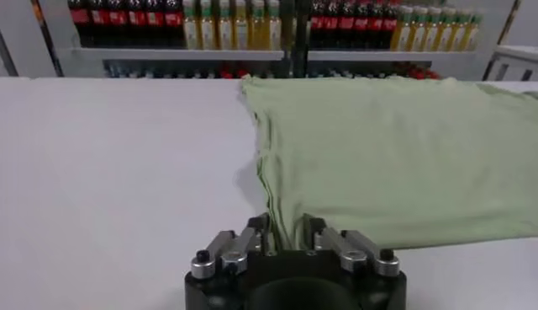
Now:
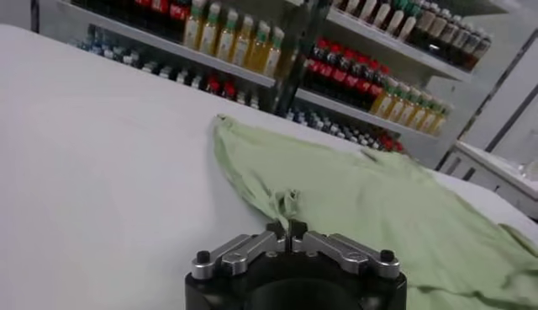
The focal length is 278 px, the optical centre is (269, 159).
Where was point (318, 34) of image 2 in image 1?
out of view
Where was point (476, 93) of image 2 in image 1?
out of view
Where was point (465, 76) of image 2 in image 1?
out of view
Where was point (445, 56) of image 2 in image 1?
out of view
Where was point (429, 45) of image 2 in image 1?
out of view
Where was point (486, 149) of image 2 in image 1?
out of view
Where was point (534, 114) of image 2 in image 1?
out of view
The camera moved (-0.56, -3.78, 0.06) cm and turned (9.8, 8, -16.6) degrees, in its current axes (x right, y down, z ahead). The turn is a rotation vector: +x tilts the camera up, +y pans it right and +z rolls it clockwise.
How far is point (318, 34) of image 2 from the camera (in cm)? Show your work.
In image 1: out of view, so can't triangulate
Estimated depth ≈ 112.9 cm
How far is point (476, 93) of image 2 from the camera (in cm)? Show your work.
In image 1: out of view, so can't triangulate
Estimated depth ≈ 139.8 cm
